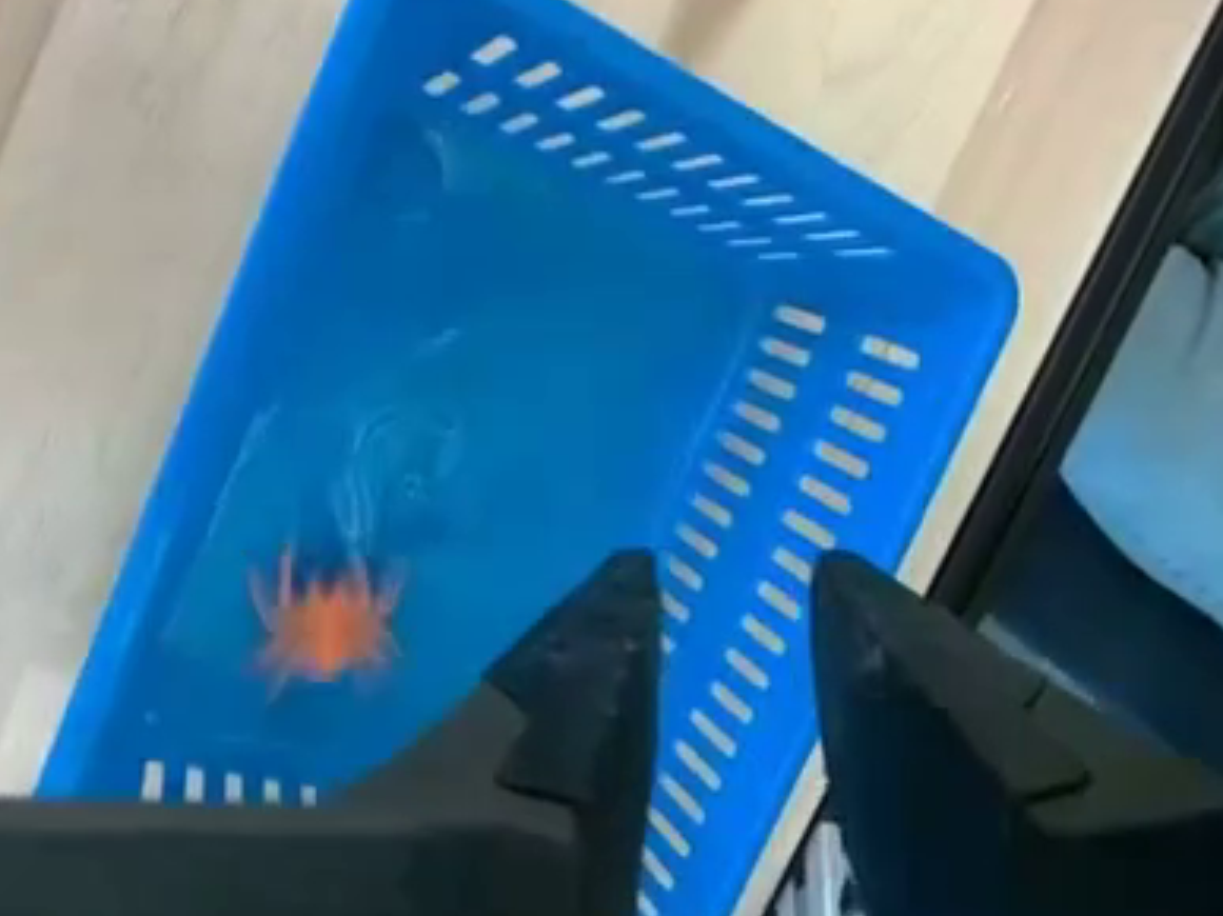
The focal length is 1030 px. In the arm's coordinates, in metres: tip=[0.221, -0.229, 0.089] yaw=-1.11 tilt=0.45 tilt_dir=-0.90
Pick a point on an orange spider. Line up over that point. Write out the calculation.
Orange spider: pixel (320, 617)
Going straight down, the gripper lands at: (483, 403)
Offset right in the image ≈ -0.033 m
Offset up in the image ≈ -0.039 m
Image right, in the arm's axes = (cos(yaw), sin(yaw)) = (cos(-1.11), sin(-1.11)) = (0.445, -0.896)
Image up, in the arm's axes = (-sin(yaw), cos(yaw)) = (0.896, 0.445)
Move = offset right * image right + offset up * image up = -0.033 * (0.445, -0.896) + (-0.039) * (0.896, 0.445) = (-0.050, 0.012) m
Target = tip + move = (0.221, -0.229) + (-0.050, 0.012) = (0.171, -0.217) m
Distance to move = sqrt((-0.050)^2 + 0.012^2) = 0.051 m
Lined up before moving (within 0.02 m)? 0.051 >= 0.02, so no
